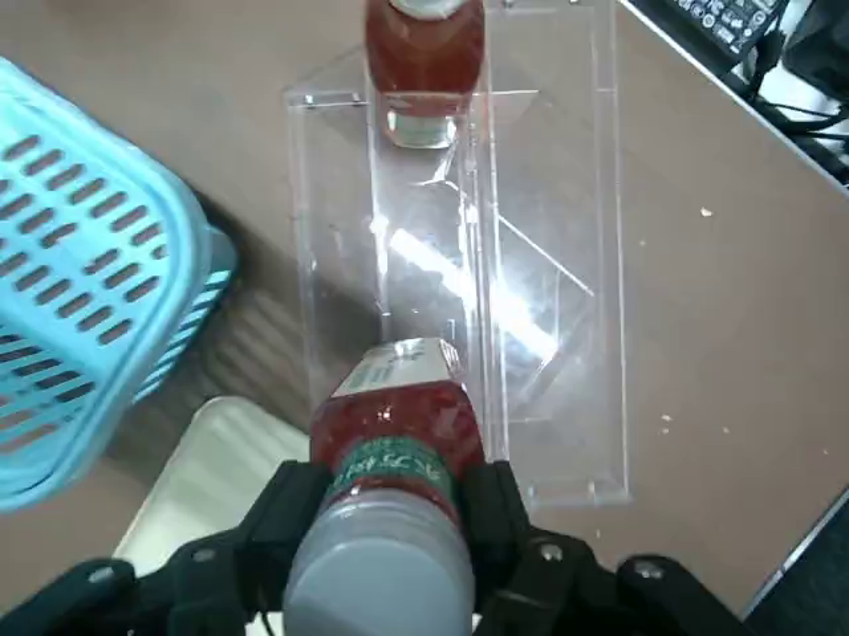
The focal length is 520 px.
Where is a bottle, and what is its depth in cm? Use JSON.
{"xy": [422, 43], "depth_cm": 23.4}
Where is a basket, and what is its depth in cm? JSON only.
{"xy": [116, 265], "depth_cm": 46.0}
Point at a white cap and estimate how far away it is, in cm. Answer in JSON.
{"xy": [381, 569], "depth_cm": 9.4}
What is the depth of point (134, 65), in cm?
44.9
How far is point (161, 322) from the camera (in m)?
0.292
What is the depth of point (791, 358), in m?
0.490
